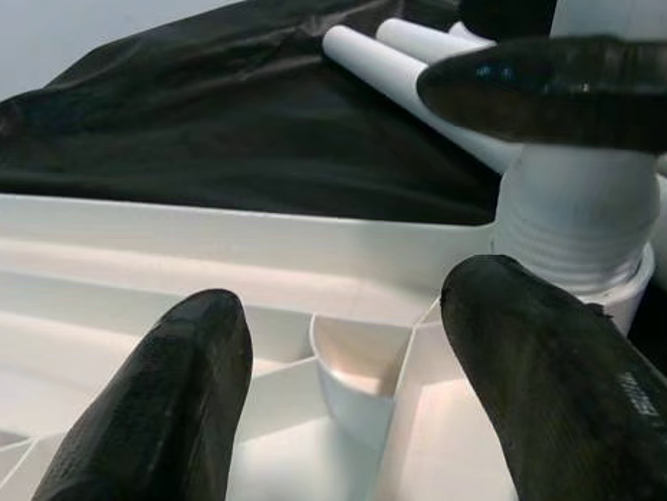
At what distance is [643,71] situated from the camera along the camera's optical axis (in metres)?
0.13

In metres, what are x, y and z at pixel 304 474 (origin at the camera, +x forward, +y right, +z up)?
(0.164, -0.008, -0.063)

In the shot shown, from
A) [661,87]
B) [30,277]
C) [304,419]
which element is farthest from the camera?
[30,277]

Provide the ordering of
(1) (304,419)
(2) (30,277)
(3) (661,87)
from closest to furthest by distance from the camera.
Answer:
(3) (661,87) < (1) (304,419) < (2) (30,277)

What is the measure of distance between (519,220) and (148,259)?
16.3cm

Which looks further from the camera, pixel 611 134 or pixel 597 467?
pixel 611 134

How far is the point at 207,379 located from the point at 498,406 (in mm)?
42

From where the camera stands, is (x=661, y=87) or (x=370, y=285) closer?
(x=661, y=87)

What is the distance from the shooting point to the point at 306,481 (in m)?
0.16

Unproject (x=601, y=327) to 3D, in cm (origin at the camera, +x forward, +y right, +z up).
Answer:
(7.2, 3.3, -0.9)

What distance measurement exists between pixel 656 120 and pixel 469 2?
8.7cm

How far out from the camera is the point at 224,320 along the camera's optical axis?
0.09m

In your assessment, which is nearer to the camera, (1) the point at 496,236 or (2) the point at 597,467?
(2) the point at 597,467

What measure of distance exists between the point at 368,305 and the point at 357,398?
6.1 cm

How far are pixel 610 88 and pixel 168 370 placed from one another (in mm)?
114

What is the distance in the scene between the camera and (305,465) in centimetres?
16.7

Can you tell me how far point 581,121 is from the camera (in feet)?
0.45

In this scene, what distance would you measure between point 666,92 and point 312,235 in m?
0.14

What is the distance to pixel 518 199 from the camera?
179mm

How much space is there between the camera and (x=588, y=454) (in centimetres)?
6.2

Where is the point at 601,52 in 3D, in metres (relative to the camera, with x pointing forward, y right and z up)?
(0.131, 0.060, 0.044)

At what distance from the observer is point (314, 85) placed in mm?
363

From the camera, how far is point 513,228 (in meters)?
0.18
